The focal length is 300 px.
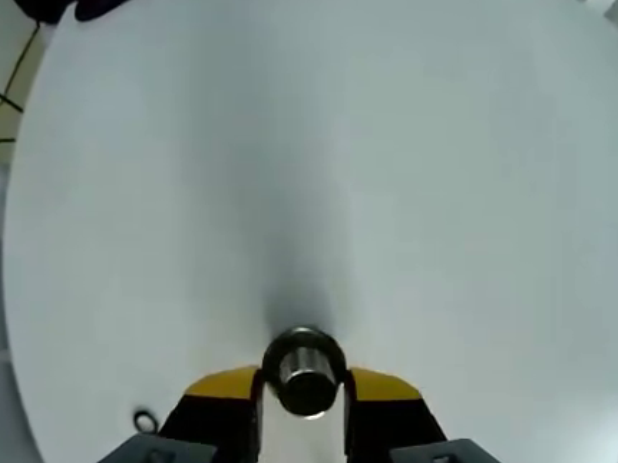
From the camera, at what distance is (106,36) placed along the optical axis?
0.195 meters

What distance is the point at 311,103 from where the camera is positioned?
0.178m

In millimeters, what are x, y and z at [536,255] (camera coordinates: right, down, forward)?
(153, 15, 162)

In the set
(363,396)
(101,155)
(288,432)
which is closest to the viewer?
(363,396)

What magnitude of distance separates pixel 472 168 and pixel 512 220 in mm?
43

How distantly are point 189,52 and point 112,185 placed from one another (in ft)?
0.374

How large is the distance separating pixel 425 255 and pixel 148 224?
15.8 cm

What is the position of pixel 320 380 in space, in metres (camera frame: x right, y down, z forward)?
(0.004, 0.046, 0.087)

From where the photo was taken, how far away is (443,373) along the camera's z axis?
14.6cm

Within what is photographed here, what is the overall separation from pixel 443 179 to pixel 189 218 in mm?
149

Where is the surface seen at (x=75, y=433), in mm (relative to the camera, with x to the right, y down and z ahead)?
(-158, 139, 127)

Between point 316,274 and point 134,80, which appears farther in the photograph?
point 134,80

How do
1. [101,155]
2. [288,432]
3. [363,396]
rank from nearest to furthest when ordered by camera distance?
[363,396] → [288,432] → [101,155]

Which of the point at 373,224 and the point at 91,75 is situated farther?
the point at 91,75

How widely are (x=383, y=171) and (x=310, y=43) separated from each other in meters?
0.110

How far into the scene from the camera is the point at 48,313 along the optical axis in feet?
0.474

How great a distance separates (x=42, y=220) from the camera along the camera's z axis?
0.518 feet

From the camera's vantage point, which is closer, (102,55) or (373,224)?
(373,224)

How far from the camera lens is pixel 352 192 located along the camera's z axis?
0.166 metres

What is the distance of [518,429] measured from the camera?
5.38 inches

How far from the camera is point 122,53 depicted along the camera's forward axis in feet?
0.620

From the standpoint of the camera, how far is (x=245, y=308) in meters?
0.151

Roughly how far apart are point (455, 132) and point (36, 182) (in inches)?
12.12
